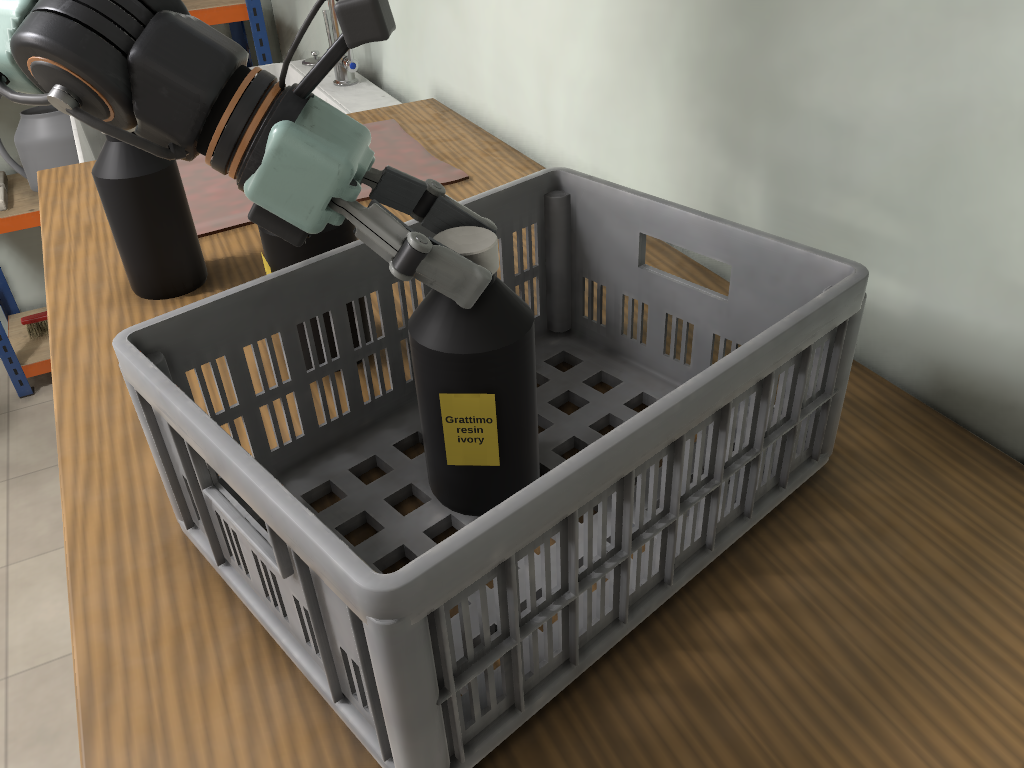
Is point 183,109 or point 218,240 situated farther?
point 218,240

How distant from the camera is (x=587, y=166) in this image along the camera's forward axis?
1.102 m

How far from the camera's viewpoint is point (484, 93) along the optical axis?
4.354 ft

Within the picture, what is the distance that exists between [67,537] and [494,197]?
0.419 m

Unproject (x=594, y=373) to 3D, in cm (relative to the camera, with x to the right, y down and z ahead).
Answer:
(7.4, -0.9, 74.4)

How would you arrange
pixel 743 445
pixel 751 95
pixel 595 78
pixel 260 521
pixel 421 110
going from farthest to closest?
pixel 421 110 > pixel 595 78 > pixel 751 95 > pixel 260 521 > pixel 743 445

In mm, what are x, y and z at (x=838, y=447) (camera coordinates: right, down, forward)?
(259, 50, 663)

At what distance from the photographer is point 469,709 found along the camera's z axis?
472mm

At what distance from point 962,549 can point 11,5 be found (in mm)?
661

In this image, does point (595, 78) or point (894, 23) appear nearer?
point (894, 23)

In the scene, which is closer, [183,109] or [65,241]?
[183,109]

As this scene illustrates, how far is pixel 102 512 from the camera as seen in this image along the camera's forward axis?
25.21 inches

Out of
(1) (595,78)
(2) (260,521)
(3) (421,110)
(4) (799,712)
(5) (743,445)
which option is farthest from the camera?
(3) (421,110)

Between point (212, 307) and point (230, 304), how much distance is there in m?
0.013

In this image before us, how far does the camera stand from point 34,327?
8.152ft

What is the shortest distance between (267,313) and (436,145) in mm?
795

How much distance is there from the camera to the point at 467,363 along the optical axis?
52.3 cm

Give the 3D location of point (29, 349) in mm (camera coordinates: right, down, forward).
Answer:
(-1404, -100, 2427)

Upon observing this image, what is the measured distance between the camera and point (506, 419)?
0.555 meters

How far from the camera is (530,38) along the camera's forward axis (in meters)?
1.140

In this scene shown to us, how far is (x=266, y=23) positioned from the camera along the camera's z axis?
2.536 m

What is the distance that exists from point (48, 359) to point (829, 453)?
7.712 ft

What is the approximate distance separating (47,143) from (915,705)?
2403mm
